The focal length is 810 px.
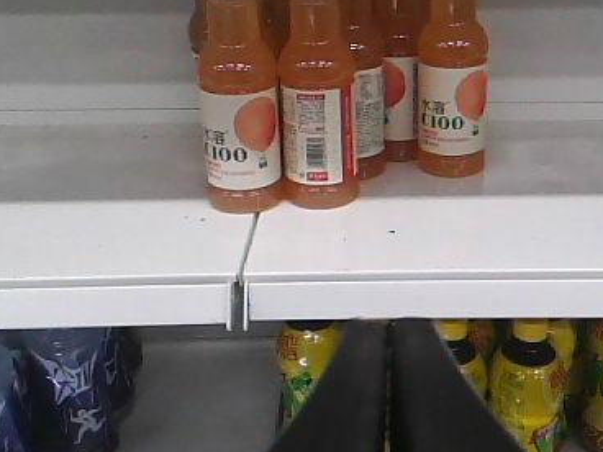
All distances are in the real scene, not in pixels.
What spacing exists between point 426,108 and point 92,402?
43.3cm

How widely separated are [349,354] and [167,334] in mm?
957

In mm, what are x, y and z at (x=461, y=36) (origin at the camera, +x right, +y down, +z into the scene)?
(138, -165, 690)

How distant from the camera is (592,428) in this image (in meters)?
0.81

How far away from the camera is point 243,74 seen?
637 mm

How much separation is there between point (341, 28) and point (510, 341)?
0.994 feet

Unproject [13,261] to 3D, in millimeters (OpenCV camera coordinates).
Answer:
(-210, 25, 630)

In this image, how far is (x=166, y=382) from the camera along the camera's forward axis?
38.57 inches

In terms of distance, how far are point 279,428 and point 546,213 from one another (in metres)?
0.40

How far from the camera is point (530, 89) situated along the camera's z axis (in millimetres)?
857

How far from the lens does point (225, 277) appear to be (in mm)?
596

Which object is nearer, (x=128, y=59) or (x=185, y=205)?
(x=185, y=205)

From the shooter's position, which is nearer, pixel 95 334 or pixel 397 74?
pixel 397 74

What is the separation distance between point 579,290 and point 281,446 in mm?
525

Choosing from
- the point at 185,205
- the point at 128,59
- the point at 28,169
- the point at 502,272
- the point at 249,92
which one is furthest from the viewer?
the point at 128,59

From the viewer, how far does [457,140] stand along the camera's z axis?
0.72 metres

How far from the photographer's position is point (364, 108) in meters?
0.70

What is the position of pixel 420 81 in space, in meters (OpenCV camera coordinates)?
(0.106, -0.131, 0.721)

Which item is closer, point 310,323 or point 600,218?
point 600,218

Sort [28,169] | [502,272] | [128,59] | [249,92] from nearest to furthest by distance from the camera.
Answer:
[502,272] < [249,92] < [28,169] < [128,59]

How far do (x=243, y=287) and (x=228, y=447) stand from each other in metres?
0.34

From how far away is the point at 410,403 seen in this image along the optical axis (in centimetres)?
9.3

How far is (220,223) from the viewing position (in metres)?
0.67
